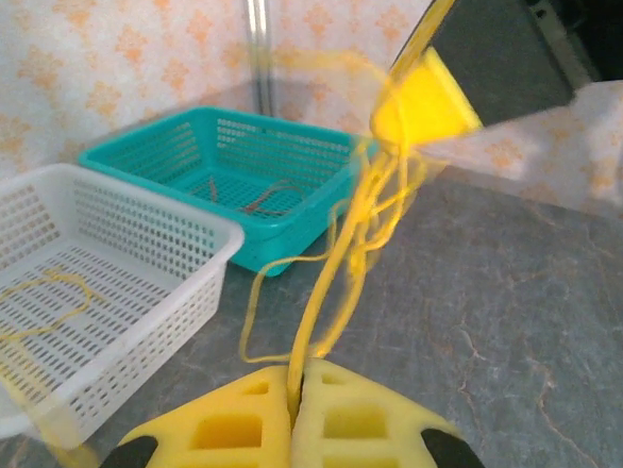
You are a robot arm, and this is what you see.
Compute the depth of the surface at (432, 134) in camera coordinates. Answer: 15.8 centimetres.
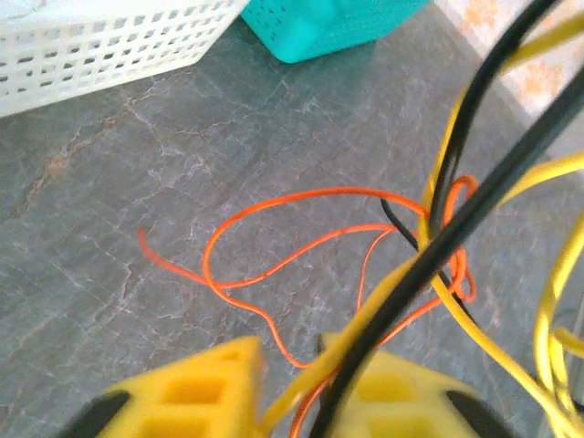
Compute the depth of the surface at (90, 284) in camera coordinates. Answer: 18.7 centimetres.
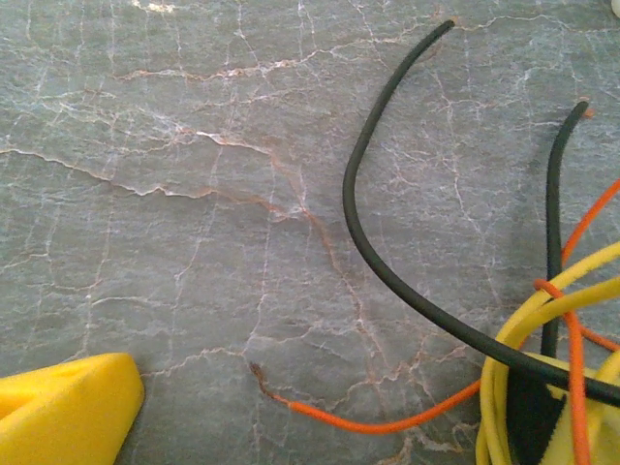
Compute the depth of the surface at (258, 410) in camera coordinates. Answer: 9.3 centimetres.
